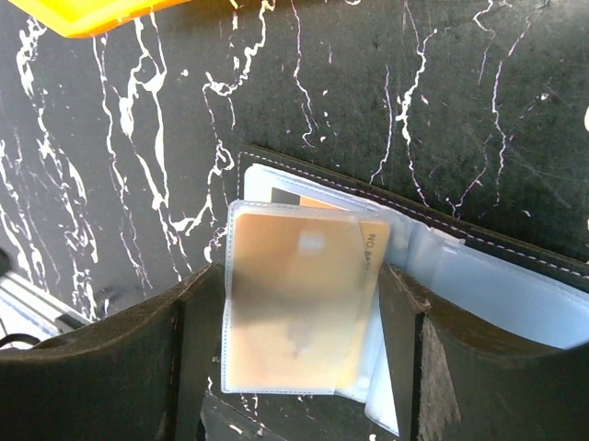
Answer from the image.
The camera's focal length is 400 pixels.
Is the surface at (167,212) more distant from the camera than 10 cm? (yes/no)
yes
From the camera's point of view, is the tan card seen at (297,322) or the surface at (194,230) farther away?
the surface at (194,230)
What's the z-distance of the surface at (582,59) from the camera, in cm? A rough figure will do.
approximately 9 cm
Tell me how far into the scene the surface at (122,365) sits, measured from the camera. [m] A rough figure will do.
approximately 0.07 m
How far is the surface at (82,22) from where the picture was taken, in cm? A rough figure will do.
approximately 16 cm
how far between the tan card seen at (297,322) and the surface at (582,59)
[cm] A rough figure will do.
approximately 12 cm
